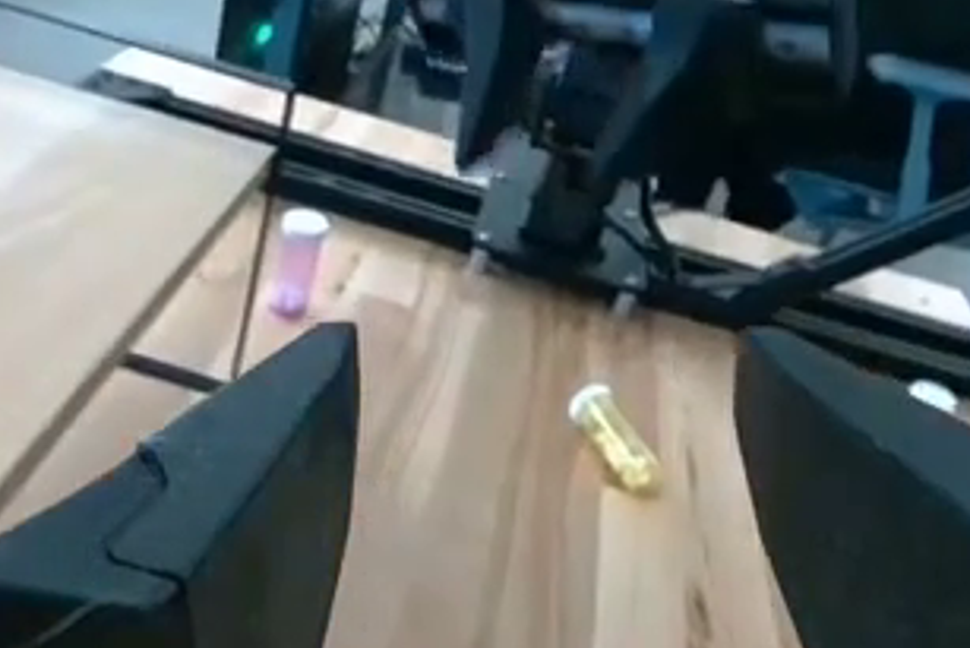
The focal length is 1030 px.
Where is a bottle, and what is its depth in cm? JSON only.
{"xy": [627, 453], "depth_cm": 56.9}
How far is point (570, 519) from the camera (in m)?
0.528
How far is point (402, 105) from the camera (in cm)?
298.0
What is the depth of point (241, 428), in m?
0.079
